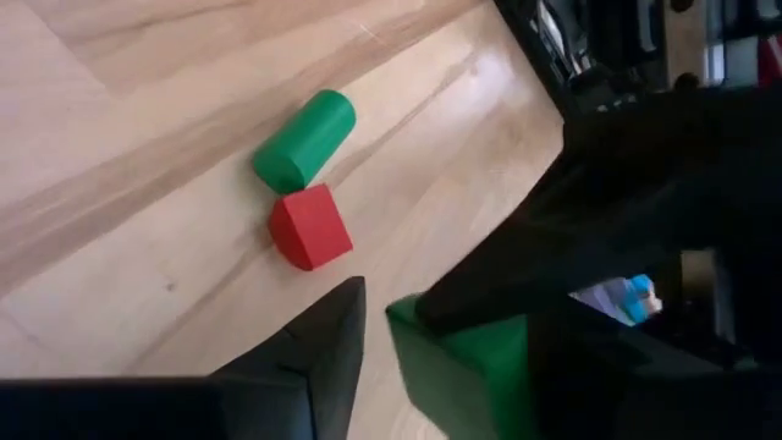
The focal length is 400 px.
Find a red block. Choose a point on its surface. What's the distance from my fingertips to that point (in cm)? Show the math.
Where the fingertips would meet: pixel (434, 288), depth ≈ 10.9 cm
Red block: pixel (308, 230), depth ≈ 19.4 cm
Forward = object depth - fingertip depth = 19.4 - 10.9 = 8.5 cm
Right of the fingertips ≈ -5.3 cm
Down from the fingertips ≈ -1.4 cm
Straight-line distance = √(forward² + right² + down²) = √(8.5² + (-5.3)² + (-1.4)²) = 10.1 cm
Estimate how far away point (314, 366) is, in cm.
6.0
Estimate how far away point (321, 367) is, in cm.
6.3
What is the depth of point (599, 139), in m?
0.108
